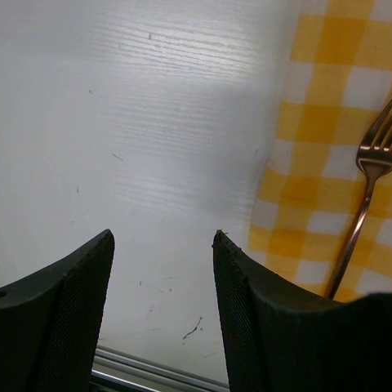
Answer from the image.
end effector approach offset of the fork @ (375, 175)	76 mm.
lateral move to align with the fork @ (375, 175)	149 mm right.
